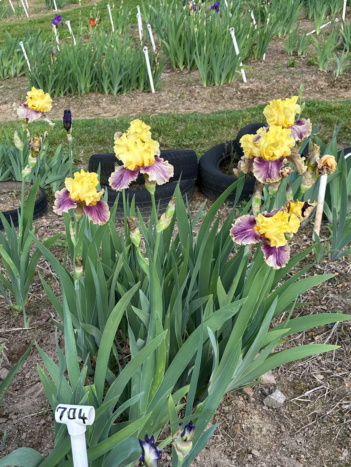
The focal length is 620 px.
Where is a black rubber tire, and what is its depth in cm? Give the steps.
Position in the image: (171, 155)
Edge pixels: (89, 166), (197, 163)
Size in the image = √((197 - 89)² + (166 - 163)²) = 108 px
Actual size ≈ 54.2 cm
Depth = focal length × actual size / size in the image = 620 × 54.2 / 108 = 311.1 cm
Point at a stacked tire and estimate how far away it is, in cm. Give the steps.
Position in the image: (136, 188)
Edge pixels: (100, 183), (195, 177)
Size in the image = √((195 - 100)² + (183 - 177)²) = 95 px
Actual size ≈ 47.7 cm
Depth = focal length × actual size / size in the image = 620 × 47.7 / 95 = 311.3 cm
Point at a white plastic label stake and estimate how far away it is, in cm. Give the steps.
Position in the image: (320, 204)
Edge pixels: (313, 239), (325, 173)
Size in the image = √((325 - 313)² + (239 - 173)²) = 67 px
Actual size ≈ 26.5 cm
Depth = focal length × actual size / size in the image = 620 × 26.5 / 67 = 245.2 cm
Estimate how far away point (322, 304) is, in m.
2.322
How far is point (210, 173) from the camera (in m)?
3.056
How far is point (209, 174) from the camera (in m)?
3.056
